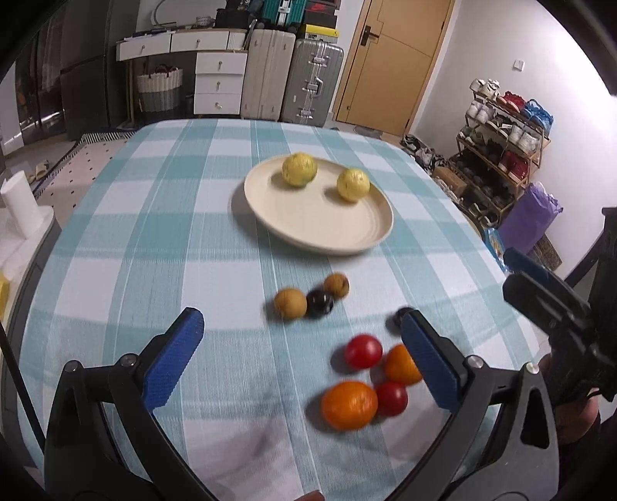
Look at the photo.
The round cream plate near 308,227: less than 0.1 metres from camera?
No.
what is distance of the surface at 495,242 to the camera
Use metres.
0.850
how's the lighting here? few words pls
bright, even indoor light
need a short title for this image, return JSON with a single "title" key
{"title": "Robot gripper over a checked table with assorted fruit"}
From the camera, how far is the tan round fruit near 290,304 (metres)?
0.192
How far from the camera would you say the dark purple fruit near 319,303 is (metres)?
0.204
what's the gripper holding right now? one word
nothing
